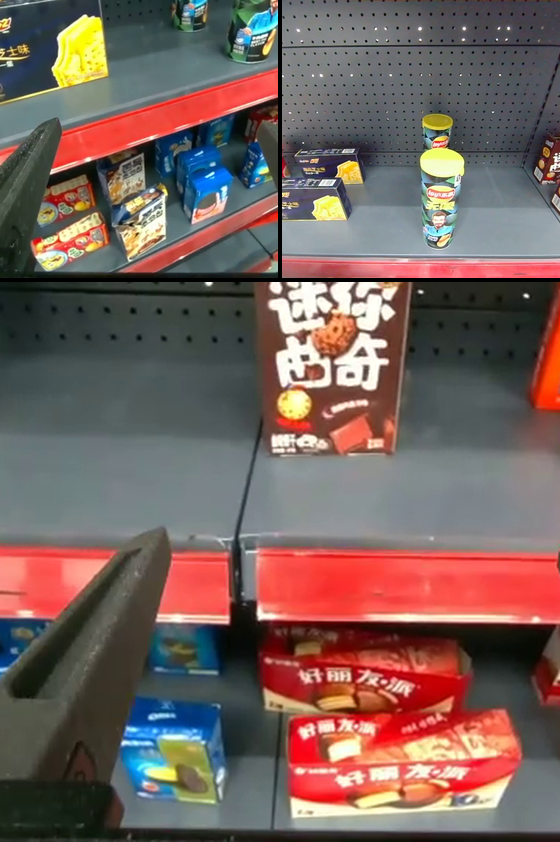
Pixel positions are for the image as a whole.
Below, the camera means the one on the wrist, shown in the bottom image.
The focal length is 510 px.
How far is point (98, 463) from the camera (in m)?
0.31
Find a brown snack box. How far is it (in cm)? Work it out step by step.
Pixel: (333, 363)
Edge pixels: (263, 368), (401, 368)
Apparent size = 401 − 263 = 138 px
Real size ≈ 7.9 cm
Distance = focal length × real size ÷ apparent size = 510 × 7.9 ÷ 138 = 29.2 cm
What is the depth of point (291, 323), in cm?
27.3
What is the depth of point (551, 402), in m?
0.39
